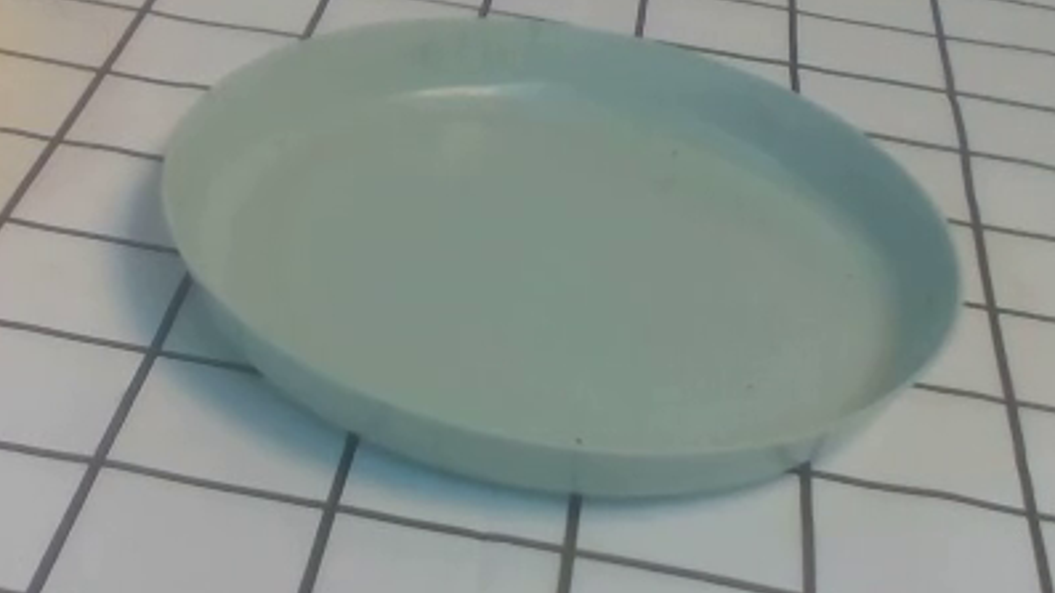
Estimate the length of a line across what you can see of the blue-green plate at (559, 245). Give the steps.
Real span ≈ 18.7 cm
Opposite edges: (161, 180), (946, 337)
Apparent span = √((946 − 161)² + (337 − 180)²) = 801 px
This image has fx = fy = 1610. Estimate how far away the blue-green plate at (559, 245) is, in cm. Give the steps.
Depth = focal length × real span / apparent span = 1610 × 18.7 / 801 = 37.6 cm
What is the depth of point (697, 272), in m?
0.41
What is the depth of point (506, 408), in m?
0.36
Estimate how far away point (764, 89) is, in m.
0.45
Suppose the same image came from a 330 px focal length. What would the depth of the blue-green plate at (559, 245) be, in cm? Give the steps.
Depth = focal length × real span / apparent span = 330 × 18.7 / 801 = 7.7 cm
